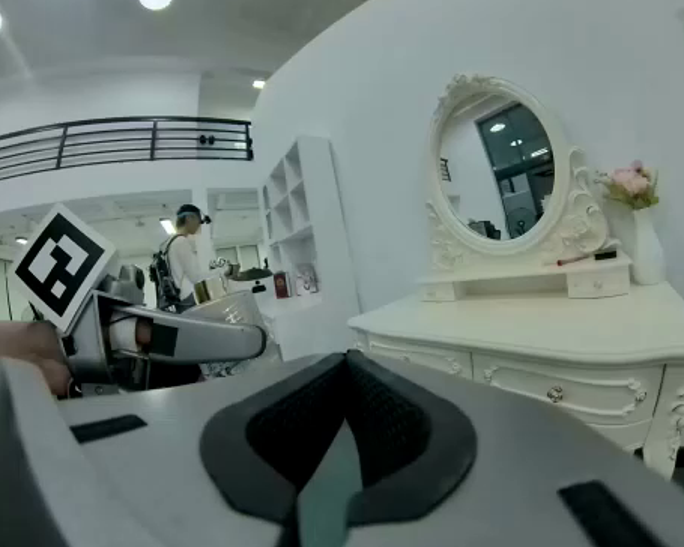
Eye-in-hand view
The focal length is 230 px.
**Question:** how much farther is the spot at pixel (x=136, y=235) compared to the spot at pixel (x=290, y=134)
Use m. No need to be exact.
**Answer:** It's 1.3 m deeper.

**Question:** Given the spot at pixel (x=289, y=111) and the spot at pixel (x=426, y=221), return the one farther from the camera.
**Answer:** The spot at pixel (x=289, y=111), I'd say.

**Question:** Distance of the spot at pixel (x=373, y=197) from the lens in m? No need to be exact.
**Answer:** Around 1.2 m.

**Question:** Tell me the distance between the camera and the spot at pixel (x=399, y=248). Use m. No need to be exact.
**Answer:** Around 1.2 m.

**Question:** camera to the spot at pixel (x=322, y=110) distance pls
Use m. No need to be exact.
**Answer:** It's 1.5 m away.

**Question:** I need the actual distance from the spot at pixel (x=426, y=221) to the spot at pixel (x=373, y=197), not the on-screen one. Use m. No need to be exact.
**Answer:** I get 0.4 m.

